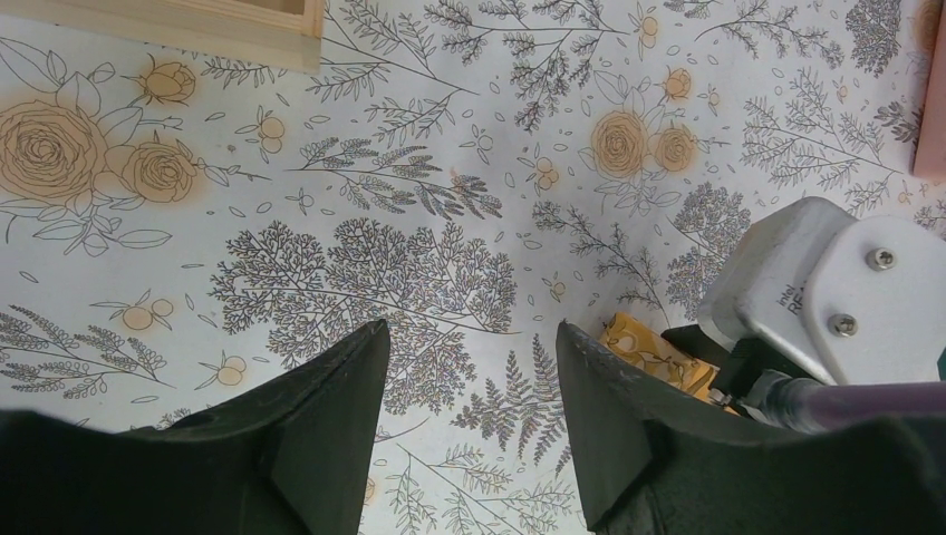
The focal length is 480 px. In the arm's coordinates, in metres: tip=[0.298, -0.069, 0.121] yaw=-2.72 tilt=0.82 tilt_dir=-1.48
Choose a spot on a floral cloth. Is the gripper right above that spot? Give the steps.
Floral cloth: at (520, 166)
Spot straight below the gripper: (399, 286)
Offset right in the picture ≈ 0.068 m
Offset up in the picture ≈ 0.065 m
Picture right, in the arm's axes = (cos(yaw), sin(yaw)) = (cos(-2.72), sin(-2.72)) = (-0.912, -0.409)
Picture up, in the arm's axes = (-sin(yaw), cos(yaw)) = (0.409, -0.912)
Move = offset right × picture right + offset up × picture up = 0.068 × (-0.912, -0.409) + 0.065 × (0.409, -0.912) = (-0.035, -0.087) m
Goal = tip + move = (0.298, -0.069) + (-0.035, -0.087) = (0.263, -0.156) m
Distance to move = √((-0.035)² + (-0.087)²) = 0.094 m
Lined up (within 0.02 m)? 0.094 ≥ 0.02, so no
